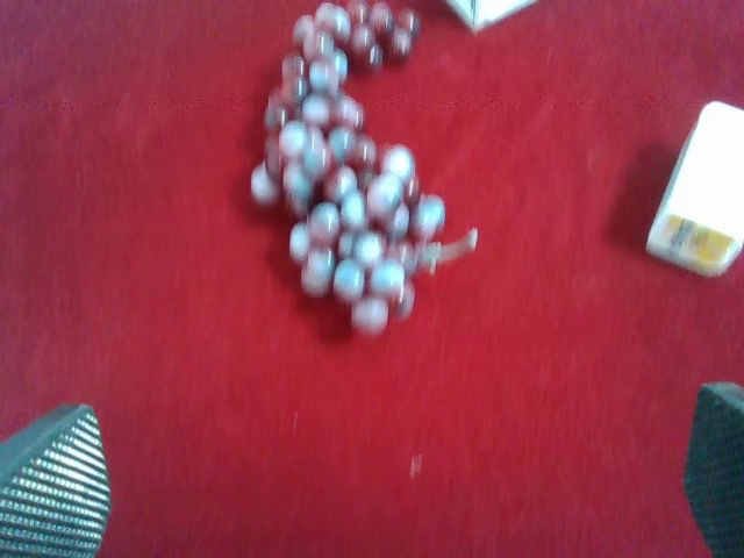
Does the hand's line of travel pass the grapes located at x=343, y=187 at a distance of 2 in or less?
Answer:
yes
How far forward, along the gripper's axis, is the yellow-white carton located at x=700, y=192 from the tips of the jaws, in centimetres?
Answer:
27.3 cm
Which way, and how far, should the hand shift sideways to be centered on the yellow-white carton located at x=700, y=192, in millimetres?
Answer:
175 mm right
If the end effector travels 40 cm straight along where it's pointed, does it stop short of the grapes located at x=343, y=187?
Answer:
no
